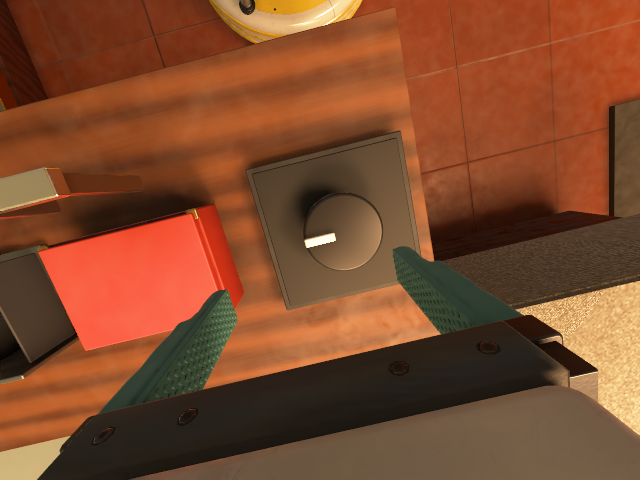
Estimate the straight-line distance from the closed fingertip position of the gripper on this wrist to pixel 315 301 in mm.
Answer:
191

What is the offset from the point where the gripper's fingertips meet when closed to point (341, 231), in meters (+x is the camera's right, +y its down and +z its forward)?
(0.028, -0.040, 0.120)

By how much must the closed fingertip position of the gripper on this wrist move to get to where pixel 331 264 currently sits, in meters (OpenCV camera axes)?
(0.017, -0.002, 0.128)

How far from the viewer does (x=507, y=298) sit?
2.052ft

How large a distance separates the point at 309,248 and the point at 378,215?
0.276 ft

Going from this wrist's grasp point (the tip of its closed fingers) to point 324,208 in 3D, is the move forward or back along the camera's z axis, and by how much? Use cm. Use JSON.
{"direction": "forward", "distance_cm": 11.4}

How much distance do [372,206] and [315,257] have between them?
8.4 centimetres

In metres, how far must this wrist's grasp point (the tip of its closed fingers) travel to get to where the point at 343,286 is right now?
0.183

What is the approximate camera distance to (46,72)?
1.022m

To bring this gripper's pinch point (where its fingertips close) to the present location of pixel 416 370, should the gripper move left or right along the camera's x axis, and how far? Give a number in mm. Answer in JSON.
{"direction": "right", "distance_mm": 26}

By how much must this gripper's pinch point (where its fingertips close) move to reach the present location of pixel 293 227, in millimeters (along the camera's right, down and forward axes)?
(-28, -46, 157)

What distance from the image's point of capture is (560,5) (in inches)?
40.11

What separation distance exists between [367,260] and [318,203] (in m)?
0.085

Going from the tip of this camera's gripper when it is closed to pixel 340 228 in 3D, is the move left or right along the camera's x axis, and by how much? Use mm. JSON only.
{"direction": "right", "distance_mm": 27}

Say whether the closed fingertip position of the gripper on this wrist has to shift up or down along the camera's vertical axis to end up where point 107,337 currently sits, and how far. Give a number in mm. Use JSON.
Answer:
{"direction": "down", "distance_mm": 83}

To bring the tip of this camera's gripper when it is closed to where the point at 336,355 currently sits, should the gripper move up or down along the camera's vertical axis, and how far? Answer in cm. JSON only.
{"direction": "down", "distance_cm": 14.4}

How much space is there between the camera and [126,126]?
0.335 meters

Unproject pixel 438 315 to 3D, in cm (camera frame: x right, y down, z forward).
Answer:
(5.2, 3.3, 12.0)

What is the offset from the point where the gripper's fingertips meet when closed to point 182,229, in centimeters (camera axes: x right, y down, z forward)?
(-14.3, -4.1, 11.2)

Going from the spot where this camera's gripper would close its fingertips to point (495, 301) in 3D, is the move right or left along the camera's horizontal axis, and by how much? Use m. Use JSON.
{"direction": "right", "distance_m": 0.066}
